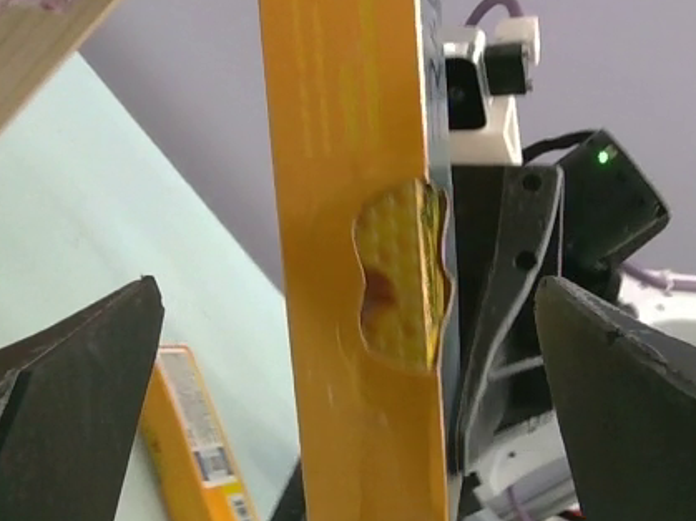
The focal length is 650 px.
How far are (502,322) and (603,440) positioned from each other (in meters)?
0.112

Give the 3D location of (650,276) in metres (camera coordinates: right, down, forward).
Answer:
(0.214, 0.010, 0.453)

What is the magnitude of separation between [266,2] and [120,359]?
0.318 feet

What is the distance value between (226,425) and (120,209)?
25.8cm

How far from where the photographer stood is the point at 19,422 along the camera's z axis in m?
0.088

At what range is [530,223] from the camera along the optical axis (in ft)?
0.800

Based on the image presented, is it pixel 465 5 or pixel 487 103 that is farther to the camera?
pixel 465 5

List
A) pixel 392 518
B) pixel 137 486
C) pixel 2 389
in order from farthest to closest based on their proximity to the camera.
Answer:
1. pixel 137 486
2. pixel 392 518
3. pixel 2 389

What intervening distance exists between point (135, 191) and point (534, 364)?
591 mm

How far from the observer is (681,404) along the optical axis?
83mm

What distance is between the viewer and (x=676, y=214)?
0.803 m

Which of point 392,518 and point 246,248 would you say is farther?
point 246,248

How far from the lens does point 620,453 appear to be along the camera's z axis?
104mm

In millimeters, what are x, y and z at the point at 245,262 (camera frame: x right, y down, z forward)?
(-136, 0, 847)

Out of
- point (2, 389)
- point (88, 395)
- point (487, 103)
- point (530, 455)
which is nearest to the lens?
point (2, 389)

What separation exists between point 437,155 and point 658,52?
0.715 metres

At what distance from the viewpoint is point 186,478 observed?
0.501 metres

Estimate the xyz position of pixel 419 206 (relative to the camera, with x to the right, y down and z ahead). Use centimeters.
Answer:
(1.9, -1.5, 16.9)

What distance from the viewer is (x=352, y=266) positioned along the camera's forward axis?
17.5cm

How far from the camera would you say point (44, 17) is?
1.692 ft

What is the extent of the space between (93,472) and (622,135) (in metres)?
0.802

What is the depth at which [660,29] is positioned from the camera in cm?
75.1

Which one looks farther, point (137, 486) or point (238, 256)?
point (238, 256)
